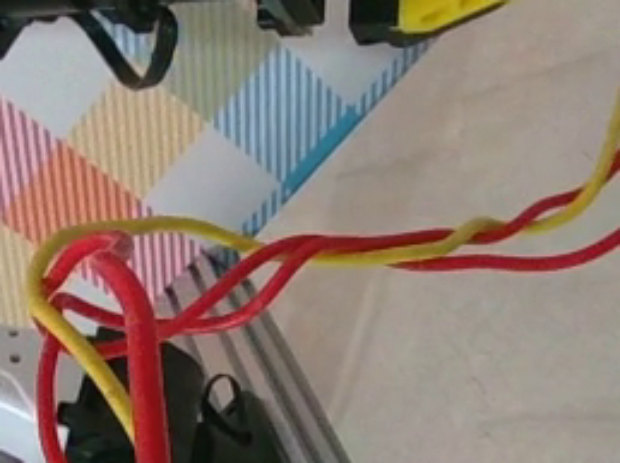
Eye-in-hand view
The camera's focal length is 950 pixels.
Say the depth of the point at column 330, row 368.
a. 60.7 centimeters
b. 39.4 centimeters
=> a
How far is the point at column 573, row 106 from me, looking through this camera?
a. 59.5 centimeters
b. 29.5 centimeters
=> a
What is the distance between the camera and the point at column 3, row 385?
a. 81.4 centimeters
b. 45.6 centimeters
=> b
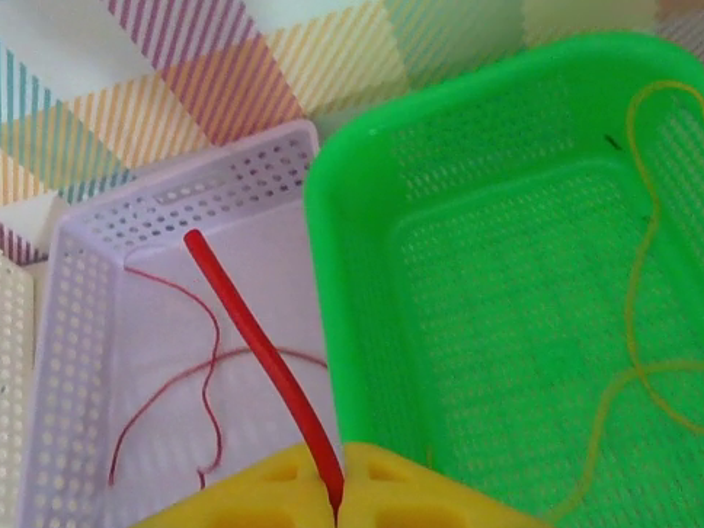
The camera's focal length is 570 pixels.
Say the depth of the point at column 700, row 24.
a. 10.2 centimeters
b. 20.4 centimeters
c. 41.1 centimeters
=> c
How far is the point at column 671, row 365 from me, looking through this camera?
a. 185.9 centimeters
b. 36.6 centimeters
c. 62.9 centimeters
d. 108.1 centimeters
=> b
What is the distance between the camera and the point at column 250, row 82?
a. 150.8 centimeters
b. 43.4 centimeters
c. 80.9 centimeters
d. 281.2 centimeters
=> b
